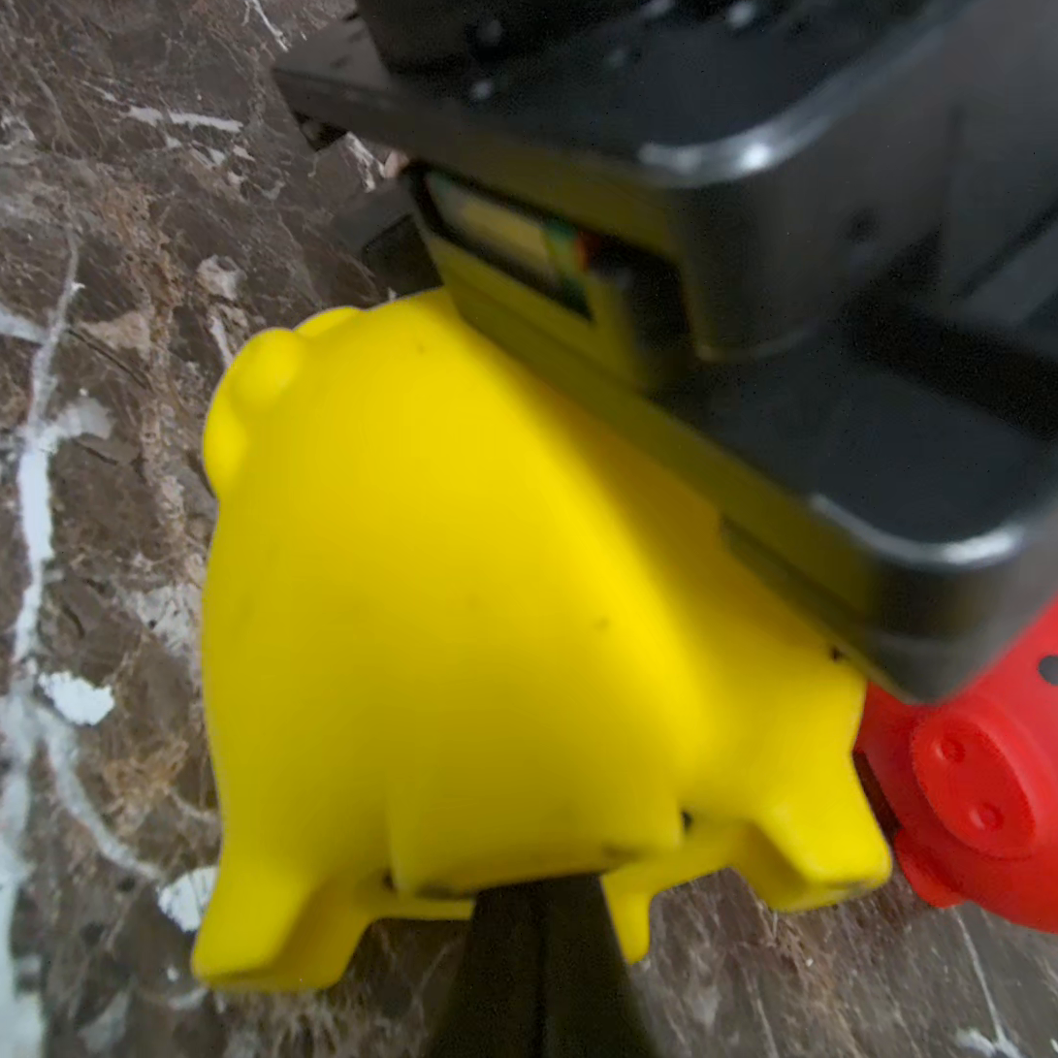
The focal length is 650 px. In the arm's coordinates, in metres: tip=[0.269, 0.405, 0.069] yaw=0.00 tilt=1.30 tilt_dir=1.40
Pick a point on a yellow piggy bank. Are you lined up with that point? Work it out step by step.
Yellow piggy bank: pixel (510, 688)
Where the gripper would land, going straight down: (539, 848)
Offset right in the picture ≈ -0.024 m
Offset up in the picture ≈ 0.002 m
Picture right, in the arm's axes = (cos(yaw), sin(yaw)) = (cos(0.00), sin(0.00)) = (1.000, 0.000)
Picture up, in the arm's axes = (-sin(yaw), cos(yaw)) = (0.000, 1.000)
Move = offset right * picture right + offset up * picture up = -0.024 * (1.000, 0.000) + 0.002 * (0.000, 1.000) = (-0.024, 0.002) m
Goal = tip + move = (0.269, 0.405) + (-0.024, 0.002) = (0.245, 0.407) m
Length of the move = sqrt((-0.024)^2 + 0.002^2) = 0.024 m
Lined up (within 0.02 m)? 0.024 >= 0.02, so no
